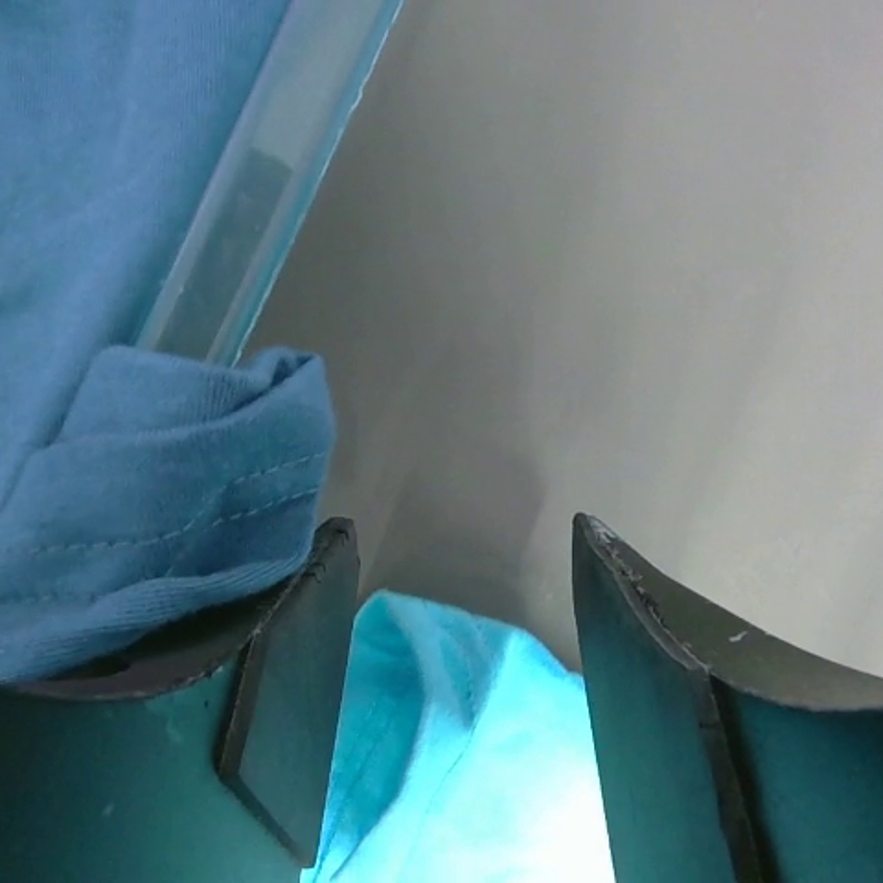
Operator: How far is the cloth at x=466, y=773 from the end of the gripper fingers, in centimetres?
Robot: about 5.1 centimetres
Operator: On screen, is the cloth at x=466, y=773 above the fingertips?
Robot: no
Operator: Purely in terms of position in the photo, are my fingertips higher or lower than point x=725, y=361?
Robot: lower
